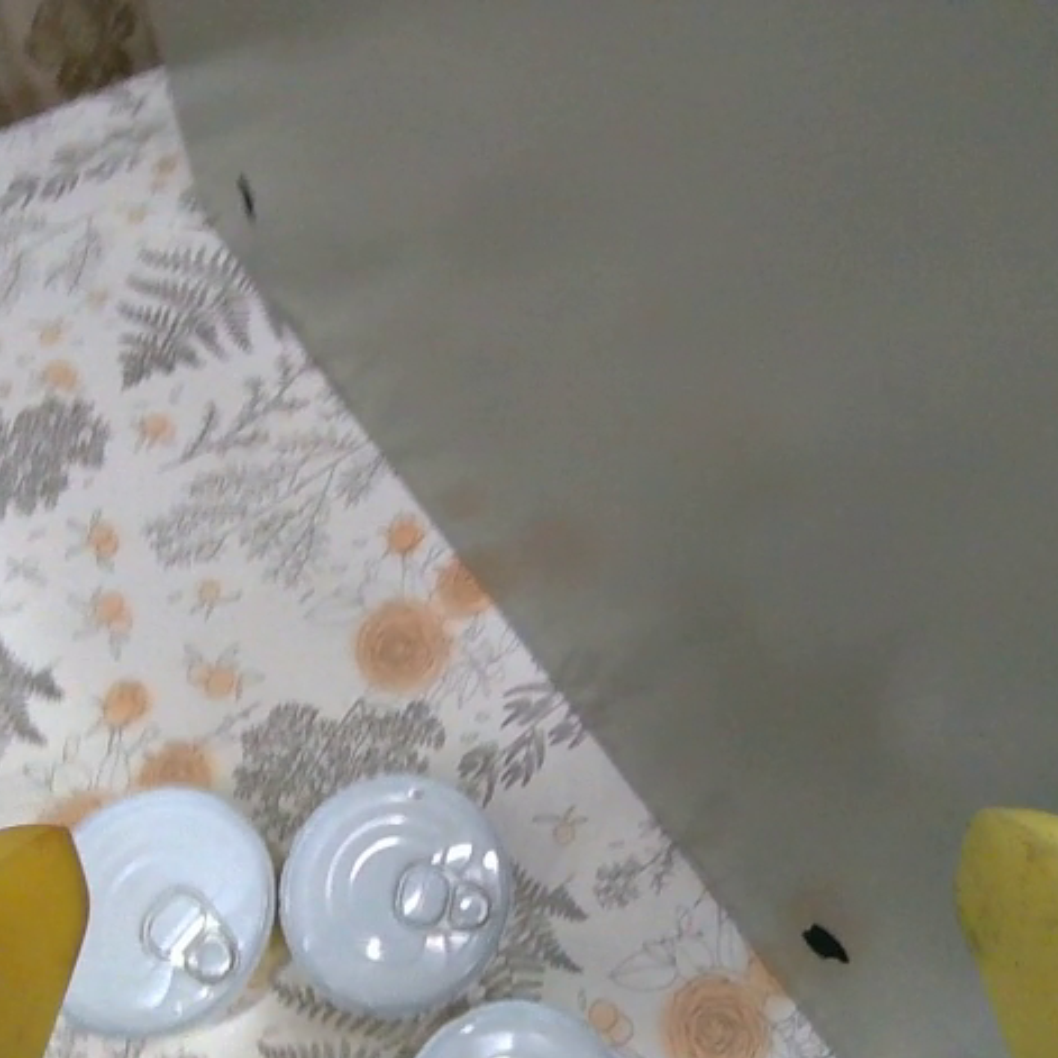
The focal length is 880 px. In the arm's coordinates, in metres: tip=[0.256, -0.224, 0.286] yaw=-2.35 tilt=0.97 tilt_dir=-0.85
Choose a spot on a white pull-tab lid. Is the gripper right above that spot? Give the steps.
White pull-tab lid: pixel (511, 1038)
Going straight down, the gripper lands at: (453, 976)
Offset right in the image ≈ 0.018 m
Offset up in the image ≈ -0.017 m
Image right, in the arm's axes = (cos(yaw), sin(yaw)) = (cos(-2.35), sin(-2.35)) = (-0.703, -0.711)
Image up, in the arm's axes = (-sin(yaw), cos(yaw)) = (0.711, -0.703)
Move = offset right · image right + offset up · image up = 0.018 · (-0.703, -0.711) + (-0.017) · (0.711, -0.703) = (-0.025, -0.001) m
Goal = tip + move = (0.256, -0.224) + (-0.025, -0.001) = (0.231, -0.225) m
Length of the move = √((-0.025)² + (-0.001)²) = 0.025 m
Lined up (within 0.02 m)? 0.025 ≥ 0.02, so no
